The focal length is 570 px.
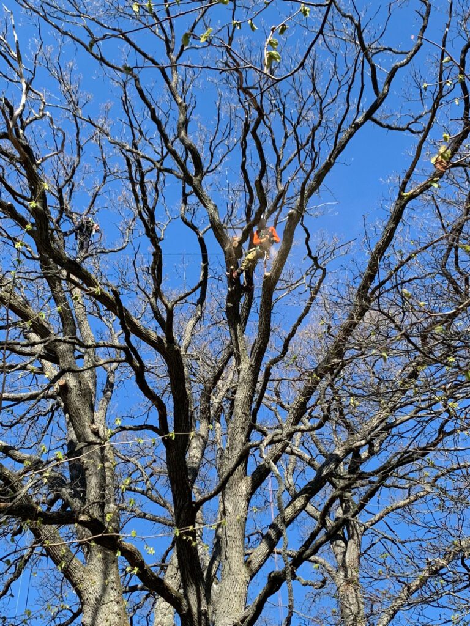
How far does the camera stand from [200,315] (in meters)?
7.14

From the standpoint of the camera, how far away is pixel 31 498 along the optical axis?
14.6ft

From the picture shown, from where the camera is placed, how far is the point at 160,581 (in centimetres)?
486

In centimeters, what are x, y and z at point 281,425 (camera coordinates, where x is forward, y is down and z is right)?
(582, 115, 47)

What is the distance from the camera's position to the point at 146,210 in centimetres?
551

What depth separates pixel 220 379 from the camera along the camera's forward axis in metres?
7.93

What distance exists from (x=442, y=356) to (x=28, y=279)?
3.29 meters

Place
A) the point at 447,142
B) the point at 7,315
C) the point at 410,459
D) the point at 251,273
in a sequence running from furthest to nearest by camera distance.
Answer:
the point at 251,273 → the point at 410,459 → the point at 447,142 → the point at 7,315

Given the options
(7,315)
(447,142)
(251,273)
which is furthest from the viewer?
(251,273)

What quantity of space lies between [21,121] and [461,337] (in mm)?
4649

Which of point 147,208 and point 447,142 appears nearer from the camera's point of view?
point 447,142

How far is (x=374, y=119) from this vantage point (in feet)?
21.1

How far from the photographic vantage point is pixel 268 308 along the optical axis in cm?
584

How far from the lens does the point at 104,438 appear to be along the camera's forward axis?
5.37 m

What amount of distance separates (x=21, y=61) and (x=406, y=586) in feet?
18.2

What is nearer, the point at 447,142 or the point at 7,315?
the point at 7,315

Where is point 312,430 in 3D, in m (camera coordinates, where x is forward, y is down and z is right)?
(5.28, 1.08, 0.71)

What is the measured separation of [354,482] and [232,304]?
2206mm

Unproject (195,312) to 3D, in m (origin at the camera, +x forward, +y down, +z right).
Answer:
(7.13, -0.01, -0.49)

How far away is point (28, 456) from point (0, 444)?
1.19ft

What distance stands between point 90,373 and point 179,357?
7.80 ft

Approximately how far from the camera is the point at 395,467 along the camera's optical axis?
5105 mm

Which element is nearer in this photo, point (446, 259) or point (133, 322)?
point (446, 259)
